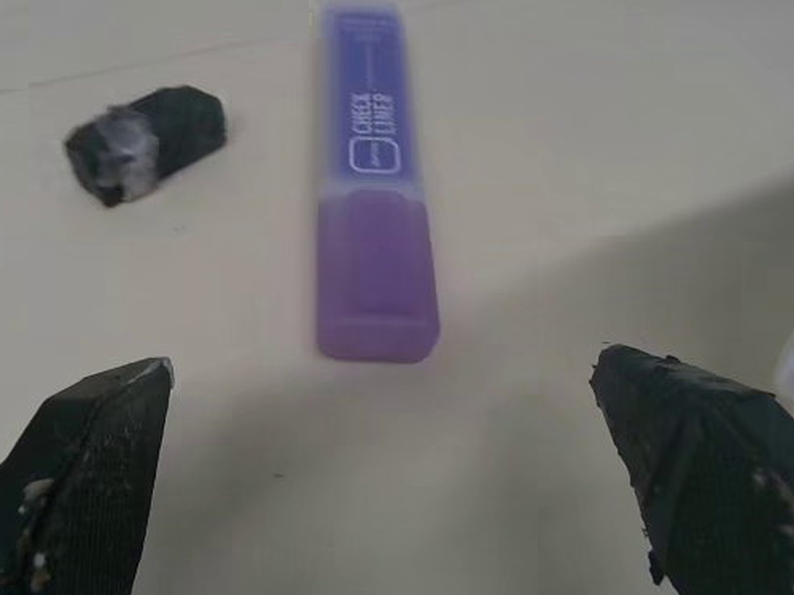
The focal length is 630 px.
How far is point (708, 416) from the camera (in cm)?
7.2
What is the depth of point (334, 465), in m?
0.12
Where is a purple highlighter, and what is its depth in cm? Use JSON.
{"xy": [374, 253], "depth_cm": 13.6}
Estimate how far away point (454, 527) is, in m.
0.12
